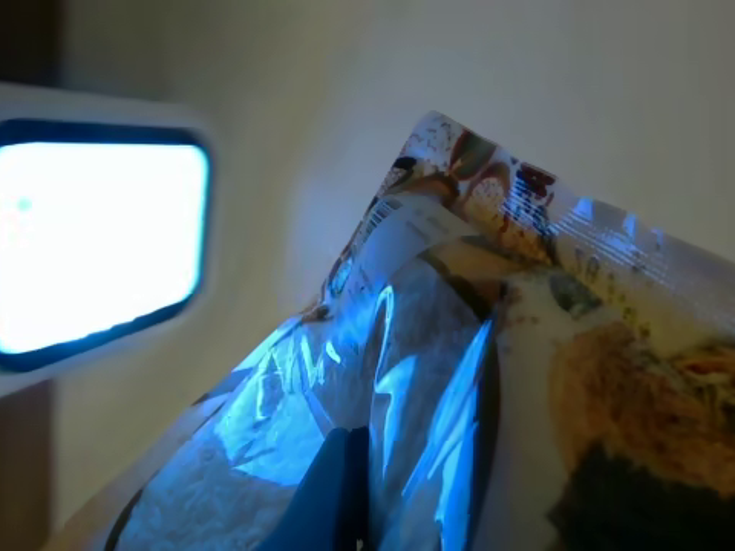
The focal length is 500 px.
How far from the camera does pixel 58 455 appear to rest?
289 millimetres

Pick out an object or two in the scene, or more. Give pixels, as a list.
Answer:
- scanner window [92,244]
- crinkled snack packet [544,368]

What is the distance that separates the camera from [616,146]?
0.21 m

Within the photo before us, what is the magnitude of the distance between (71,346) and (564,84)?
0.705 feet

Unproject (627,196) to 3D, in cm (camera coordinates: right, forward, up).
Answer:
(11.4, 21.6, 3.5)

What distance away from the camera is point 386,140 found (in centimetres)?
22.3

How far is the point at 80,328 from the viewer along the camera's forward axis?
168 mm

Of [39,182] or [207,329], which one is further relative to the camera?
[207,329]

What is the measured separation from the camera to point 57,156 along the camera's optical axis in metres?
0.14

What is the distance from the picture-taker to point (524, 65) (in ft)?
0.69

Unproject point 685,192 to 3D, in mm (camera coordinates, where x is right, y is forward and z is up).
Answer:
(138, 213, 36)

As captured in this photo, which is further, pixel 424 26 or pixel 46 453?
pixel 46 453

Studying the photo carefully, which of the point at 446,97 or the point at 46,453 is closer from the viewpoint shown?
the point at 446,97

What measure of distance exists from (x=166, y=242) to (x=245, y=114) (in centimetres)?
7.3

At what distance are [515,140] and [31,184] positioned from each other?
0.18m

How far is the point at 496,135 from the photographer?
0.714 ft

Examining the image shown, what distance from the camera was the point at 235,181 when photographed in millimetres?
235

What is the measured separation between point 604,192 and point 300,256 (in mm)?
141
